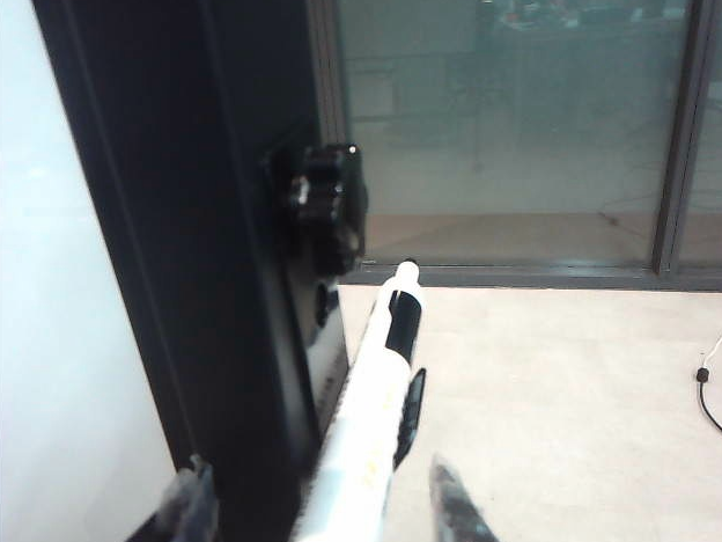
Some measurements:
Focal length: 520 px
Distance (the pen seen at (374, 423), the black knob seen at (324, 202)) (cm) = 5
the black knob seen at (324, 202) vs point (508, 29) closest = black knob seen at (324, 202)
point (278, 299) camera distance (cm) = 9
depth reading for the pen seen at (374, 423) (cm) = 11
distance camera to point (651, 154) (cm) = 170
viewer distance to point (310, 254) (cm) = 9
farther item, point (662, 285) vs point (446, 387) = point (662, 285)
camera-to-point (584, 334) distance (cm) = 169
